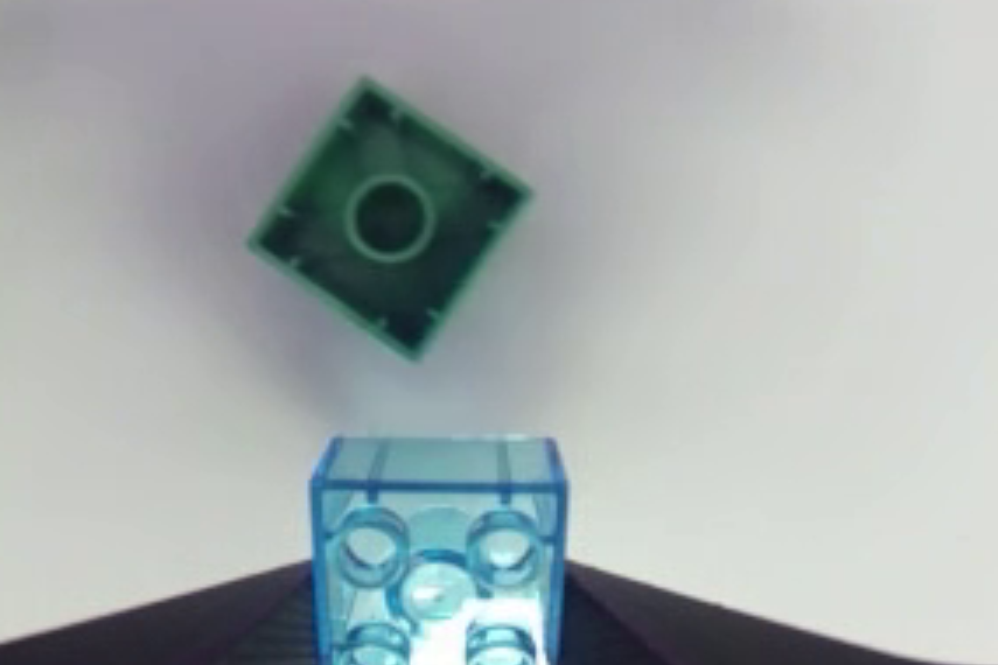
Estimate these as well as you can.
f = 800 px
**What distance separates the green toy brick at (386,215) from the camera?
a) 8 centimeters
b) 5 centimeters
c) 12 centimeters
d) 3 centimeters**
c) 12 centimeters

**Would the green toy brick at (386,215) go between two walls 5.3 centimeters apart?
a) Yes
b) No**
a) Yes

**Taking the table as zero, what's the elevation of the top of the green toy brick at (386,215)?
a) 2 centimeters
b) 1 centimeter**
a) 2 centimeters

